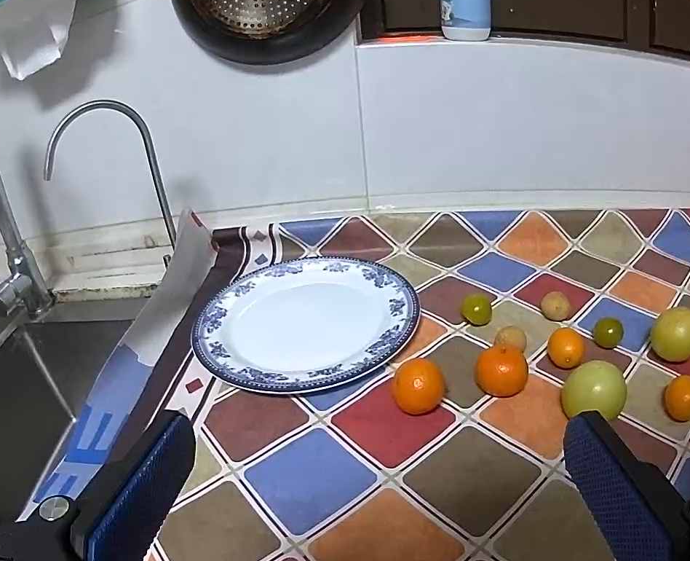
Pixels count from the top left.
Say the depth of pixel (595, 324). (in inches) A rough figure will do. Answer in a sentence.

The camera is 14 inches from pixel (595, 324).

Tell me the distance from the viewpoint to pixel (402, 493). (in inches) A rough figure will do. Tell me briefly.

Roughly 10 inches from the viewpoint.

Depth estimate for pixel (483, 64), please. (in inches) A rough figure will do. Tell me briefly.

18 inches.

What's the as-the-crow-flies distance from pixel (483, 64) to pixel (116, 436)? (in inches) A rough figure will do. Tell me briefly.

Estimated: 21 inches.

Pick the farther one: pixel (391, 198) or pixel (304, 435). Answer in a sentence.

Pixel (391, 198) is further.

